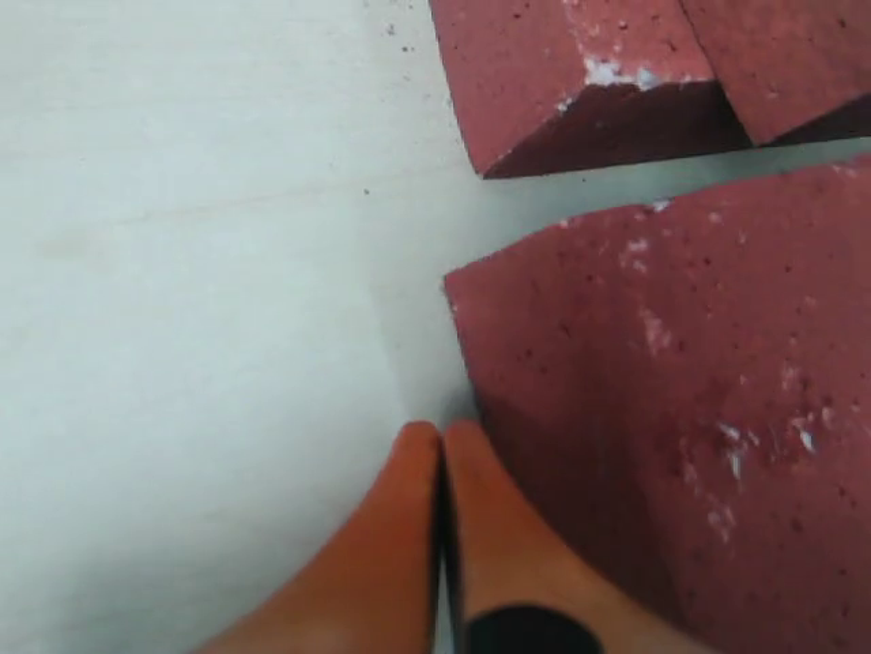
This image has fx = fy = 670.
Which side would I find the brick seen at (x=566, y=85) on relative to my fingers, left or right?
right
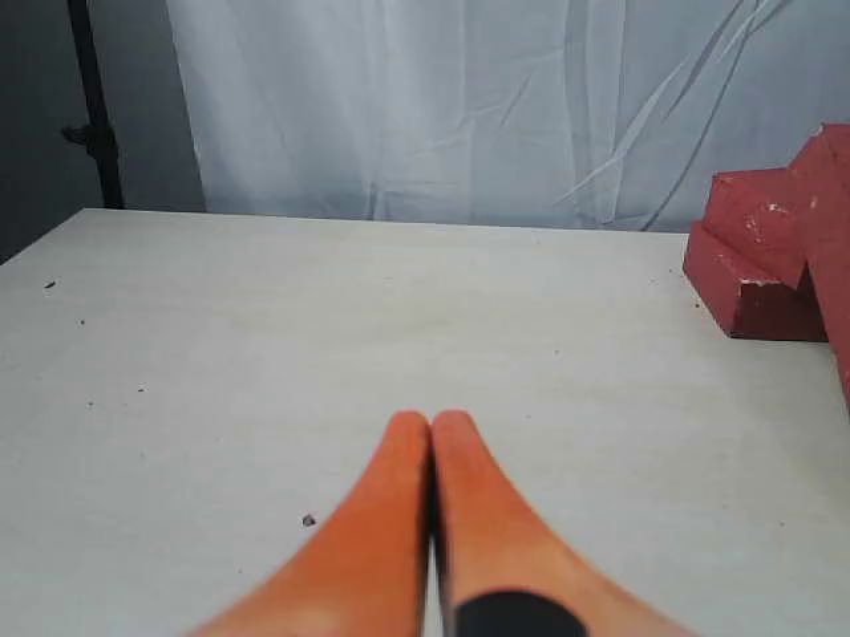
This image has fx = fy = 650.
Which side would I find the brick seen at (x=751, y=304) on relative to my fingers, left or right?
right
